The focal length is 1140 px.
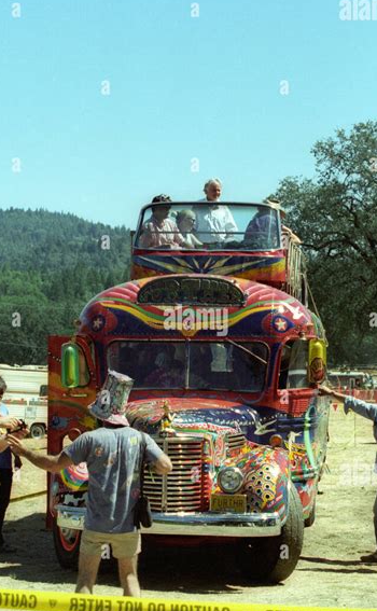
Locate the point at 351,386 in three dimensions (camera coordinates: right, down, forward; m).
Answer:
(7.96, 3.94, 55.34)

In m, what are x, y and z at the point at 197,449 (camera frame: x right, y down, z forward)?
(0.08, 1.32, 10.35)

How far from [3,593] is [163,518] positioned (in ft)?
11.4

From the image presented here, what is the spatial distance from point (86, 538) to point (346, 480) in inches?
504

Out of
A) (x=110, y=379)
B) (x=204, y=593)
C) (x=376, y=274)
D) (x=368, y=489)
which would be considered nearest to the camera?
(x=110, y=379)

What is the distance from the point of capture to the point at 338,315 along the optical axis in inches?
1880

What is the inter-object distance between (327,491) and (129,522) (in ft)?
35.7

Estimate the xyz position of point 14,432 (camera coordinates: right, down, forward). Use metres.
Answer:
(-1.24, 0.91, 8.10)

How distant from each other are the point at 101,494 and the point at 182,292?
15.0 ft

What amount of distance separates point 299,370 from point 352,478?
8.92 metres

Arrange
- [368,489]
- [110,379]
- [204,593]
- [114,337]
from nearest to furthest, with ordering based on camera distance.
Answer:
[110,379]
[204,593]
[114,337]
[368,489]

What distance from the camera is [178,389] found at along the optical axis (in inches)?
464

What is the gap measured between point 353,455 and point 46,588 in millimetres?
16130

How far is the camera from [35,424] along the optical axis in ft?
123

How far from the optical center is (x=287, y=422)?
11.7 m

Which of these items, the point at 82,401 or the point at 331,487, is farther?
the point at 331,487

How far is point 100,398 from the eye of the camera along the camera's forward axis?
26.4 feet

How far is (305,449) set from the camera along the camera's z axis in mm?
11975

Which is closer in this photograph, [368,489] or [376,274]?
[368,489]

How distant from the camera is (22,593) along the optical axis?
6.62 m

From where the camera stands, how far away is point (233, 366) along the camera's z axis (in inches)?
467

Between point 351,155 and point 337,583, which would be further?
point 351,155

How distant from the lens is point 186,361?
39.0ft
